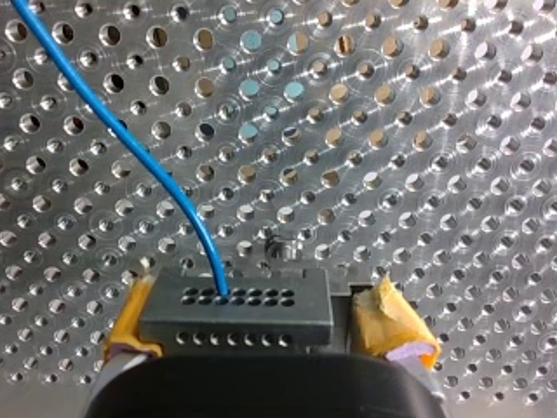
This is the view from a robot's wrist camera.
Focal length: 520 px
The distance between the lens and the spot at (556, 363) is 302 mm.
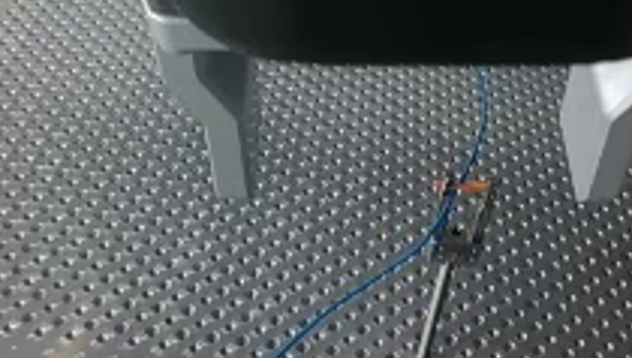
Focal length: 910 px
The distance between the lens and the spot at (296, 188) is 726 mm.
